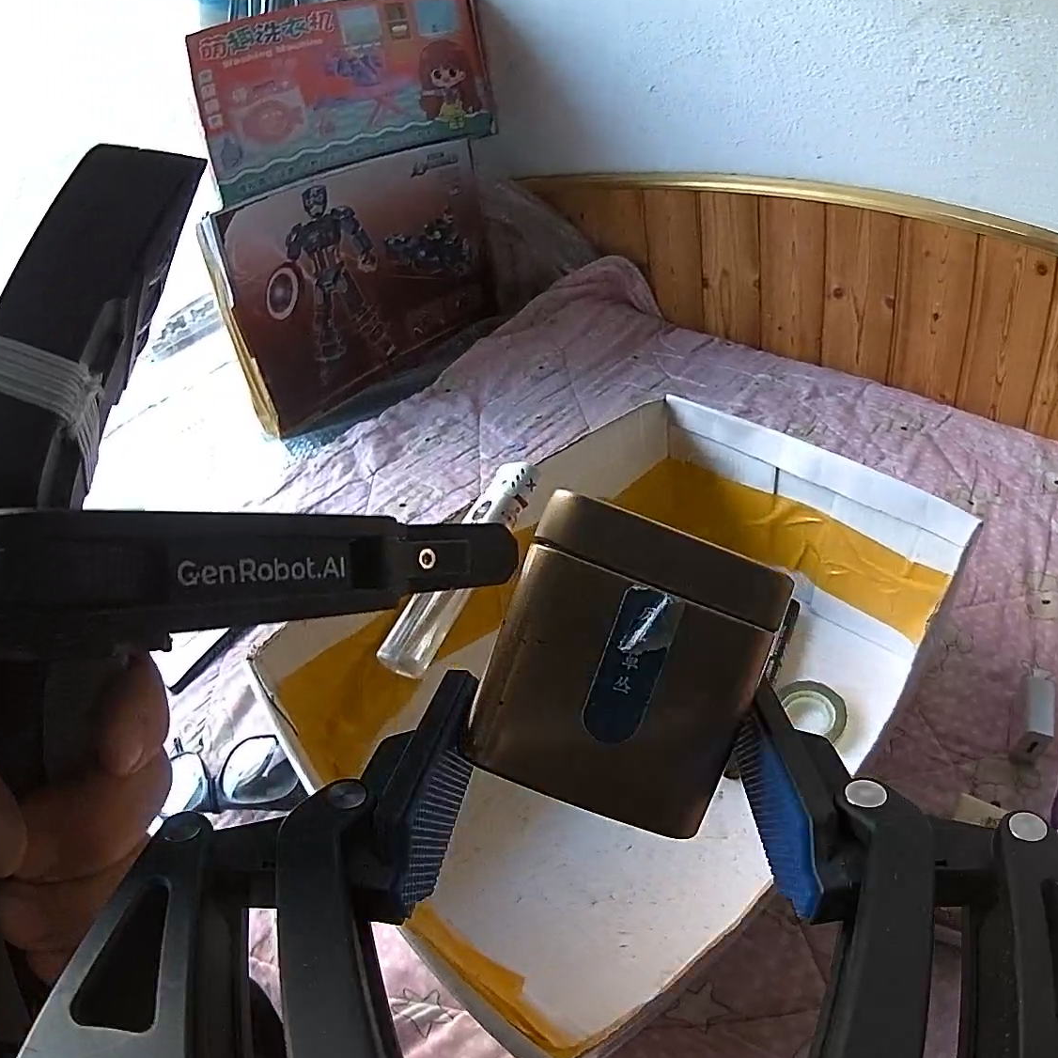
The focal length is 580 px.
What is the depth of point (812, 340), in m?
0.666
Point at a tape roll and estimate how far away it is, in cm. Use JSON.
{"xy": [814, 707], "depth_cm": 31.0}
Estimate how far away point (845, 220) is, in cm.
54.6
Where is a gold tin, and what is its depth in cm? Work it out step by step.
Pixel: (633, 658)
Edges: (504, 620), (745, 714)
Size in pixels = sqrt((745 - 504)^2 + (714 - 620)^2) = 259 px
Real size ≈ 4.5 cm
Depth = focal length * real size / size in pixels = 580 * 4.5 / 259 = 10.1 cm
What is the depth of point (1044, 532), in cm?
40.0
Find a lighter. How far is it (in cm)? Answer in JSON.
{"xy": [426, 630], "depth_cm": 18.0}
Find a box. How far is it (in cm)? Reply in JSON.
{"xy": [878, 498], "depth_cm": 29.4}
